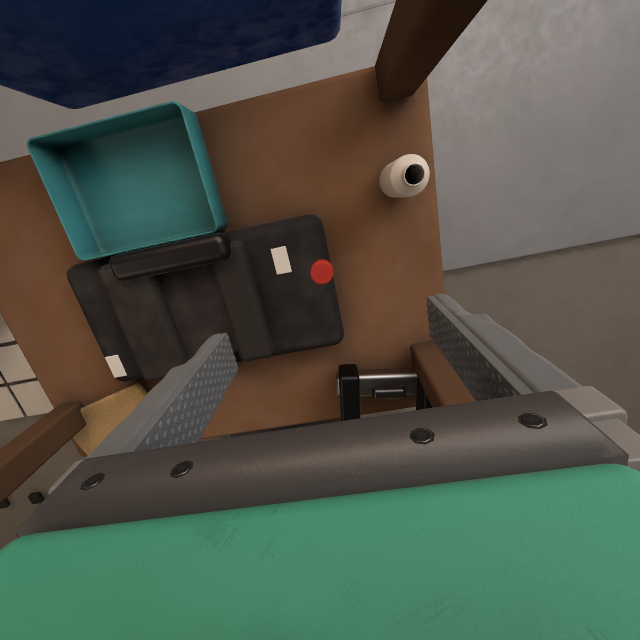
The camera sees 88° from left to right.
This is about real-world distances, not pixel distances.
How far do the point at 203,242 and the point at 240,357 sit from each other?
18.3cm

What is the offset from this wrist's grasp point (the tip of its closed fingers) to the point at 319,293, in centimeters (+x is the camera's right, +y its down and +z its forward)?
(-0.5, -4.5, 28.0)

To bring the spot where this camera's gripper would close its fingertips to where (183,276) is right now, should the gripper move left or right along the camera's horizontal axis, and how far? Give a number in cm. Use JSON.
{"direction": "left", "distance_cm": 18.9}

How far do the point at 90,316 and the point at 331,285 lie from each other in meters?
0.359

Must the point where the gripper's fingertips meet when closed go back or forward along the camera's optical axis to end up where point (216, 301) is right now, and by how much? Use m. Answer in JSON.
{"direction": "forward", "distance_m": 0.274}

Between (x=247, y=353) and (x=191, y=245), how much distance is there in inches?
6.44

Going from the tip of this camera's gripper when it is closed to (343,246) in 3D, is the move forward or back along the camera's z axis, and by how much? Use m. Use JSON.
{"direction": "forward", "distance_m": 0.290}

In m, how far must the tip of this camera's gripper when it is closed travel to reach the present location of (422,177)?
0.247

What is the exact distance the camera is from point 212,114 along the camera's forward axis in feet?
1.392

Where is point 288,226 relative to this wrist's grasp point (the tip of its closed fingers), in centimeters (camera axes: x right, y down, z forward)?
(-4.6, -13.2, 25.2)

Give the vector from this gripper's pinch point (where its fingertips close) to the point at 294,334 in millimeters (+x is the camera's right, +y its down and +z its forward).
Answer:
(-42, 13, 302)

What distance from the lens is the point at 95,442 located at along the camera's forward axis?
0.599 m

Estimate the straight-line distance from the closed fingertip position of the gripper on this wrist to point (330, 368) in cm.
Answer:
36.7

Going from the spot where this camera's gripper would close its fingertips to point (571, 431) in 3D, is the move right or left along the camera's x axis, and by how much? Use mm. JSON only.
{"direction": "right", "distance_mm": 40}

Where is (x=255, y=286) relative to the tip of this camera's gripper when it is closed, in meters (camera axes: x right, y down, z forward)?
(-0.092, -0.054, 0.264)

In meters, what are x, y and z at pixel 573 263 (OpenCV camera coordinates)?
(0.932, -0.208, 1.217)

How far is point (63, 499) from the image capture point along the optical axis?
69 mm

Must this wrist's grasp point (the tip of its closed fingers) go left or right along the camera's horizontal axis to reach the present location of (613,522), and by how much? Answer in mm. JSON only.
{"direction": "right", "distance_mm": 33}

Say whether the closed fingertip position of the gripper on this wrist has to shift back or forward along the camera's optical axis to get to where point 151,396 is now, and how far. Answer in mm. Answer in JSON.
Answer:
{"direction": "back", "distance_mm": 56}

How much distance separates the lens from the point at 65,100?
608 millimetres
